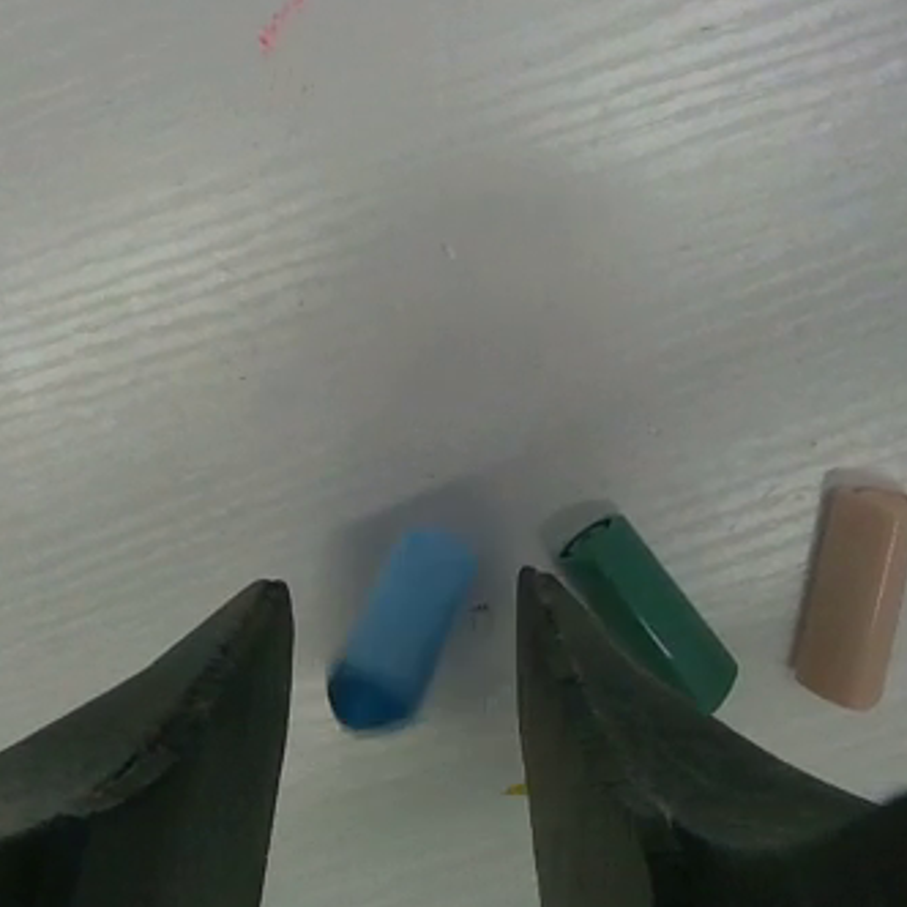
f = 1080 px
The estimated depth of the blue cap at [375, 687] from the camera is 6 inches.
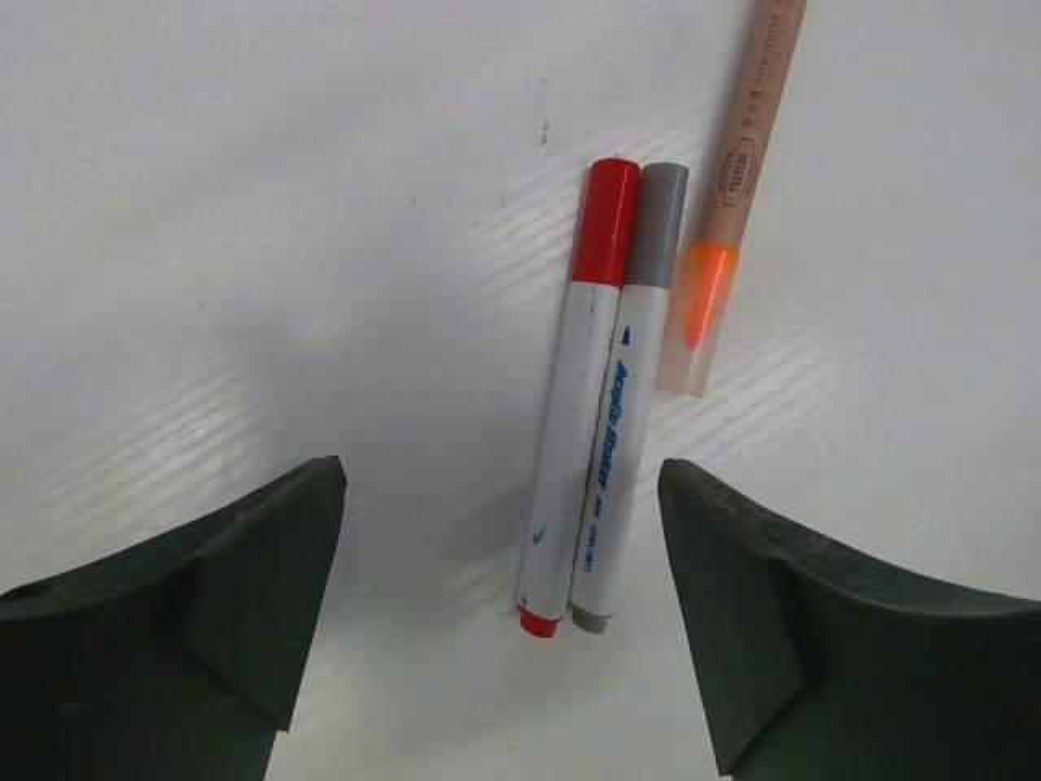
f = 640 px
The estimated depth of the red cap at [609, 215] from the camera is 6 inches.
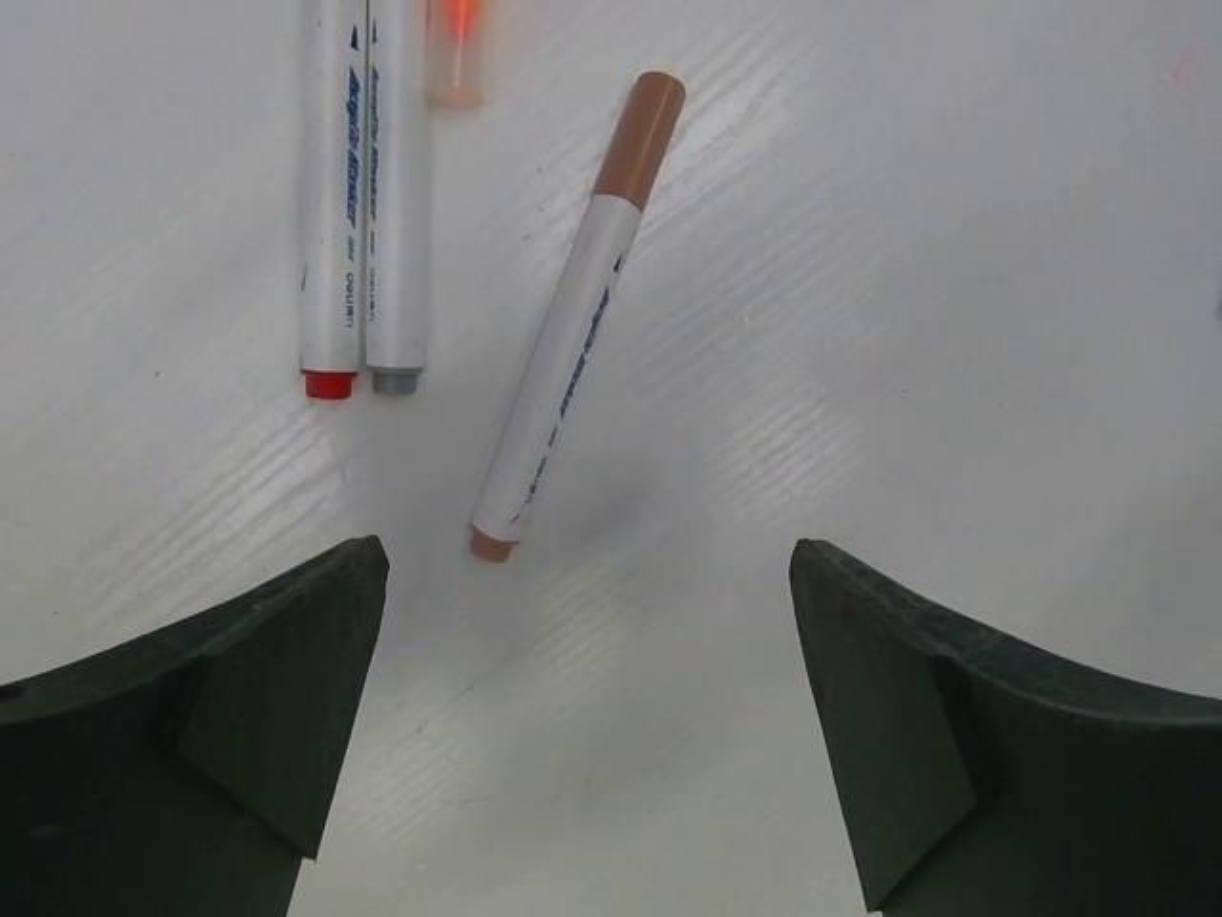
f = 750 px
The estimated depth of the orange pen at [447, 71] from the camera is 7 inches.
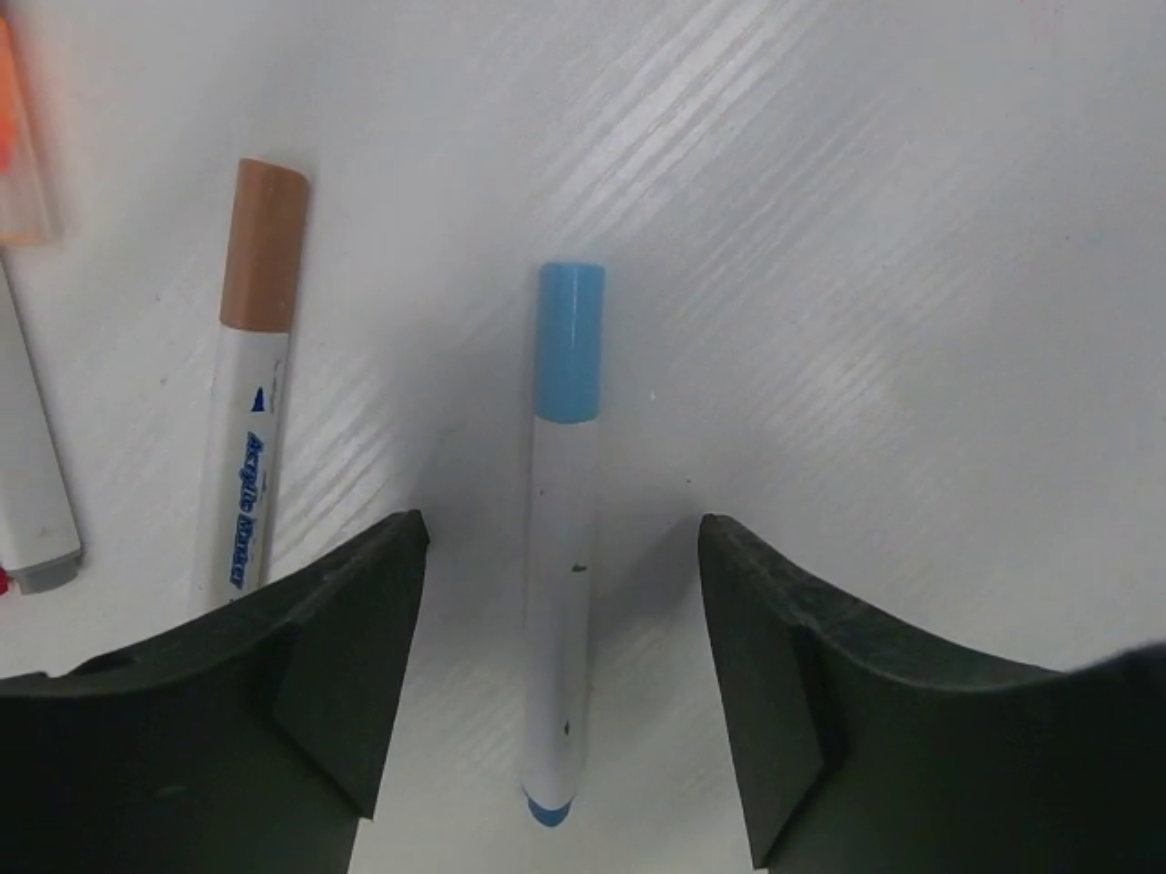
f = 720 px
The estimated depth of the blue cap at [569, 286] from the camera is 5 inches.
